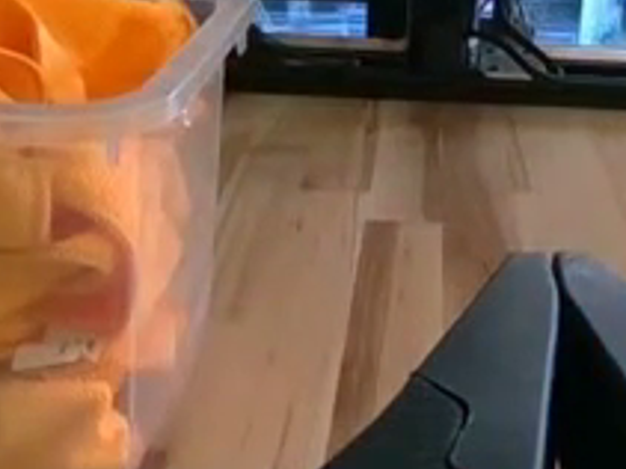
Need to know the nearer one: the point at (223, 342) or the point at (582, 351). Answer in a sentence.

Of the point at (223, 342) and the point at (582, 351), the one in front from the camera's view is the point at (582, 351).

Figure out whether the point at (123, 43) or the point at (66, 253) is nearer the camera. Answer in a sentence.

Out of the point at (66, 253) and the point at (123, 43), closest to the camera is the point at (66, 253).

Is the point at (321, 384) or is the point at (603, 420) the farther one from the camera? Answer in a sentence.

Between the point at (321, 384) and the point at (603, 420), the greater distance from the camera belongs to the point at (321, 384).

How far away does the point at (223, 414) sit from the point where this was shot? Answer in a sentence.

Seen from the camera, the point at (223, 414) lies at a depth of 40.2 cm.

